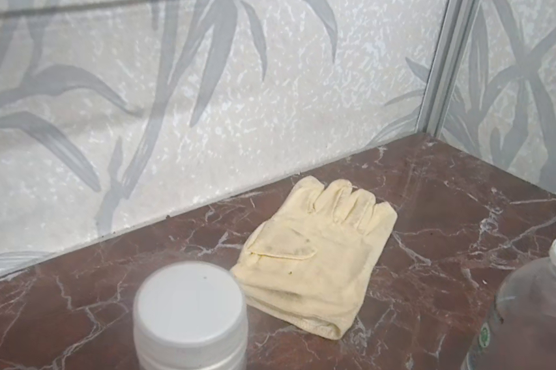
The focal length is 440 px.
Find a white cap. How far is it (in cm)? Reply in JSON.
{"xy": [188, 301], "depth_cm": 15.2}
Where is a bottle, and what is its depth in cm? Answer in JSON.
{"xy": [549, 342], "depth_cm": 27.4}
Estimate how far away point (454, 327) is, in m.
0.42
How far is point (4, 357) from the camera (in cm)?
38.4
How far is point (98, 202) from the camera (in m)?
0.53
